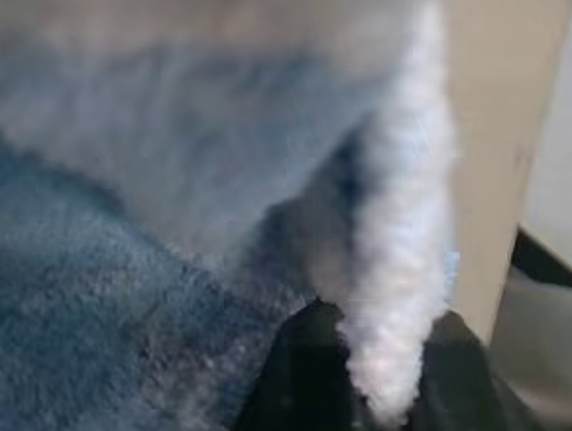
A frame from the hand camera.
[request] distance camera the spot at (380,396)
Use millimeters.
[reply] The depth is 70 mm.
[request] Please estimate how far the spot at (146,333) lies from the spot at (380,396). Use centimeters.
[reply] Around 3.4 cm.
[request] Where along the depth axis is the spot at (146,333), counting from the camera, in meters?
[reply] Its depth is about 0.092 m.
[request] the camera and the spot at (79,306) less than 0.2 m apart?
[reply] Yes
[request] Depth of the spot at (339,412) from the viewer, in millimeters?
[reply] Looks like 66 mm.
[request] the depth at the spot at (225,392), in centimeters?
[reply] Roughly 8.8 cm from the viewpoint.
